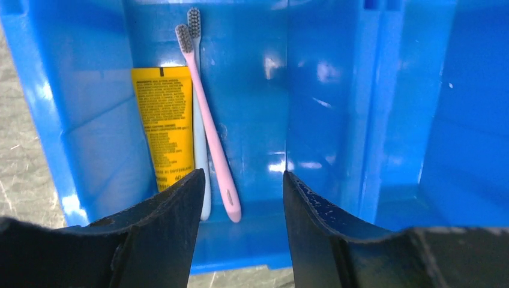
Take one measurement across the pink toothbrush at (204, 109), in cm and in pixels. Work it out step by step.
Real size ≈ 17.9 cm
Edges: (180, 24), (237, 222)
Size in the image = sqrt((237 - 180)^2 + (222 - 24)^2) = 206 px
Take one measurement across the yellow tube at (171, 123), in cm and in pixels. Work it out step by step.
Real size ≈ 3.8 cm
Edges: (144, 130), (192, 119)
Size in the image = sqrt((192 - 144)^2 + (130 - 119)^2) = 49 px
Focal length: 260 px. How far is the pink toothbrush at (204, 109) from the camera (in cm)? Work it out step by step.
Distance from the camera = focal length * real size / size in the image = 260 * 17.9 / 206 = 22.6 cm
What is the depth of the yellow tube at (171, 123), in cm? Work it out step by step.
Distance from the camera = focal length * real size / size in the image = 260 * 3.8 / 49 = 20.2 cm
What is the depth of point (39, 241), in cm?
3.9
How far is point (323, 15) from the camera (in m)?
0.149
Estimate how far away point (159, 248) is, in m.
0.080
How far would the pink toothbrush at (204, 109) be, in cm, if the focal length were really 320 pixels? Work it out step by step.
Distance from the camera = focal length * real size / size in the image = 320 * 17.9 / 206 = 27.8 cm
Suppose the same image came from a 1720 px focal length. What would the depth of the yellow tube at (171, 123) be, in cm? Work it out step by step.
Distance from the camera = focal length * real size / size in the image = 1720 * 3.8 / 49 = 133.4 cm
